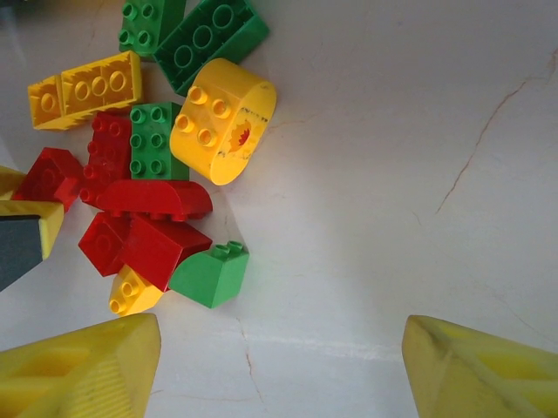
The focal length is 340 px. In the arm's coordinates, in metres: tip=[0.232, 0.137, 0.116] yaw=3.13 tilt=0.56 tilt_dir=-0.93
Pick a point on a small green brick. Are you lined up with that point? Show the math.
Small green brick: pixel (207, 278)
Where the gripper would land: (347, 264)
Error right in the image ≈ -0.071 m
Error up in the image ≈ -0.008 m
Image right, in the arm's axes = (cos(yaw), sin(yaw)) = (cos(3.13), sin(3.13)) = (-1.000, 0.012)
Image up, in the arm's axes = (-sin(yaw), cos(yaw)) = (-0.012, -1.000)
Move = error right × image right + error up × image up = -0.071 × (-1.000, 0.012) + (-0.008) × (-0.012, -1.000) = (0.071, 0.007) m
Target = tip + move = (0.232, 0.137) + (0.071, 0.007) = (0.303, 0.144) m
Length of the move = √(0.071² + 0.007²) = 0.071 m
Lined up (within 0.02 m)? 0.071 ≥ 0.02, so no
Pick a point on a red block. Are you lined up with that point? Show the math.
Red block: pixel (55, 178)
Where the gripper would land: (347, 264)
Error right in the image ≈ -0.201 m
Error up in the image ≈ 0.050 m
Image right, in the arm's axes = (cos(yaw), sin(yaw)) = (cos(3.13), sin(3.13)) = (-1.000, 0.012)
Image up, in the arm's axes = (-sin(yaw), cos(yaw)) = (-0.012, -1.000)
Move = error right × image right + error up × image up = -0.201 × (-1.000, 0.012) + 0.050 × (-0.012, -1.000) = (0.200, -0.052) m
Target = tip + move = (0.232, 0.137) + (0.200, -0.052) = (0.432, 0.085) m
Length of the move = √(0.200² + (-0.052)²) = 0.207 m
Lined up (within 0.02 m)? 0.207 ≥ 0.02, so no
